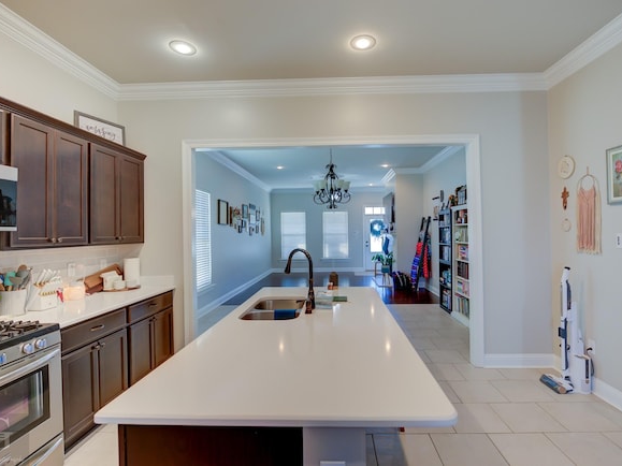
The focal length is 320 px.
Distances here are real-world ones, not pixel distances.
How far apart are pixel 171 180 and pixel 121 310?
1.44 m

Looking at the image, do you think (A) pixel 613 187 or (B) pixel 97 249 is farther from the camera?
(B) pixel 97 249

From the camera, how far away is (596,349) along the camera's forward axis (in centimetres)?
265

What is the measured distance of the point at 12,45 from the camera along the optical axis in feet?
7.54

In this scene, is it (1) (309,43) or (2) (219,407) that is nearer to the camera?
(2) (219,407)

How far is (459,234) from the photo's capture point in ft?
16.2

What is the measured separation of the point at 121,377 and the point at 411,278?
603cm

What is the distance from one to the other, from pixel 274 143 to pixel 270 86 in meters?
0.57

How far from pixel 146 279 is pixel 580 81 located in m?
4.53

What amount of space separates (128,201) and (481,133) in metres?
3.59

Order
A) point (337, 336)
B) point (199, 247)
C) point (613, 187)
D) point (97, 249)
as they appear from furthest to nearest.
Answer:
point (199, 247) → point (97, 249) → point (613, 187) → point (337, 336)

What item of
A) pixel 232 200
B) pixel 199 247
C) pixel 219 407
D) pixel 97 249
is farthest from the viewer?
pixel 232 200

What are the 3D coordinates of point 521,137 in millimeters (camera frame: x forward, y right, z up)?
(3225, 2144, 967)

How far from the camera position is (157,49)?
2.66 metres

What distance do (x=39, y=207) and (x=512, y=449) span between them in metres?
3.48

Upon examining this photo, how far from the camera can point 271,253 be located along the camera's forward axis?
1096cm

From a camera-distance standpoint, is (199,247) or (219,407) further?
(199,247)

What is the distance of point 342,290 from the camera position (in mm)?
2829

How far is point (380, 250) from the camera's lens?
1071 cm

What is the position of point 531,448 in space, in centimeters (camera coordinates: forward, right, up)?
(202, 141, -137)

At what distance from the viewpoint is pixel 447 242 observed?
5.53m

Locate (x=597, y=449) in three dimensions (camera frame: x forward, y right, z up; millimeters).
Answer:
(2002, 1815, -1370)

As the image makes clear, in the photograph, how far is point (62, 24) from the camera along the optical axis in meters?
2.33
